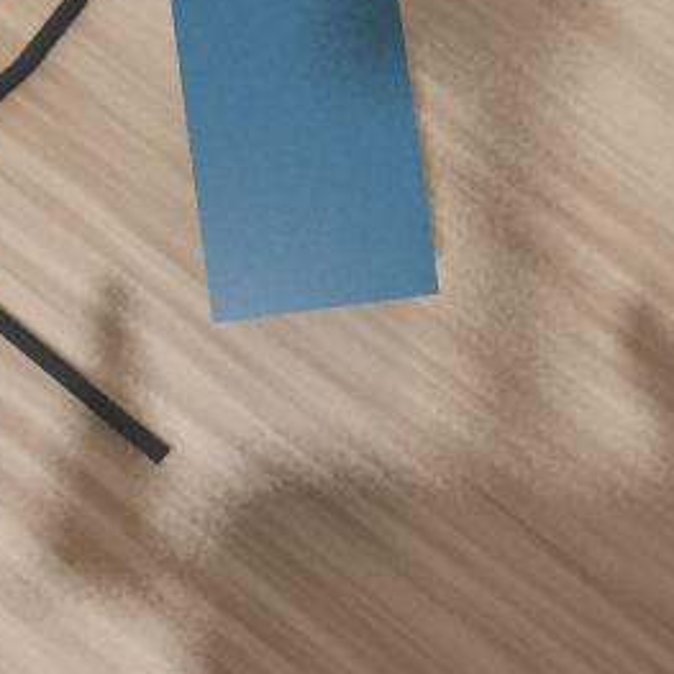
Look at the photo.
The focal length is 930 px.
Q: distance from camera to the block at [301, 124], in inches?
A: Approx. 7.0 in.
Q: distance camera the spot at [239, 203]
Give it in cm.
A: Approx. 17.8 cm.
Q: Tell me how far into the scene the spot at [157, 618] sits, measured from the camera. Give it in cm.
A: Approx. 22.3 cm.
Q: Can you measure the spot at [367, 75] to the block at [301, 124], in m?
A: Approx. 0.016 m.
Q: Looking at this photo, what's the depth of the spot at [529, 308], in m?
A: Approx. 0.225 m.
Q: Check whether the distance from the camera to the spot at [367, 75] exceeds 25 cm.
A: No.
